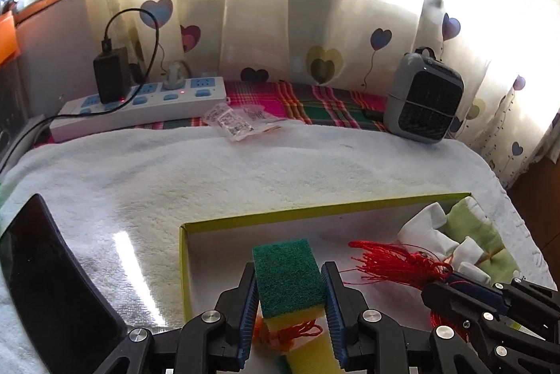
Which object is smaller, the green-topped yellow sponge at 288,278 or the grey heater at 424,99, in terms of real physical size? green-topped yellow sponge
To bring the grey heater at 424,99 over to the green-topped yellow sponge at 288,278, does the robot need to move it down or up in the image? down
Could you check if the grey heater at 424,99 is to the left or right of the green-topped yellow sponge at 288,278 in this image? right
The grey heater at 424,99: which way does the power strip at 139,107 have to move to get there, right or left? right
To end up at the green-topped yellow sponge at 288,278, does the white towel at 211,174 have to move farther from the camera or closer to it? closer
